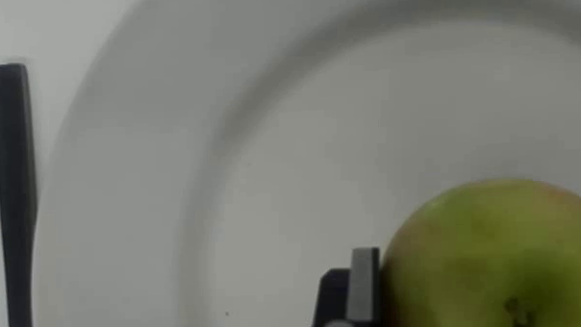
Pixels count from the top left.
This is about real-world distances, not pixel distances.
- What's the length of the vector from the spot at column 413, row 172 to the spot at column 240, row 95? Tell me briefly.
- Somewhere around 0.058 meters.
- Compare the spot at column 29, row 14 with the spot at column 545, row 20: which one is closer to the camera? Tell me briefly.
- That would be the spot at column 545, row 20.
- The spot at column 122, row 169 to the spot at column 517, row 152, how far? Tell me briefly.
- Best guess: 0.121 meters.
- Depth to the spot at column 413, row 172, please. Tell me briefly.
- Roughly 0.204 meters.
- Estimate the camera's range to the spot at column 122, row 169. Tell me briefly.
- Looks like 0.209 meters.
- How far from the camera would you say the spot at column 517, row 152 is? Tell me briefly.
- Approximately 0.198 meters.
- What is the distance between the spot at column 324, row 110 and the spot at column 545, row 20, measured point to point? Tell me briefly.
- approx 0.075 meters
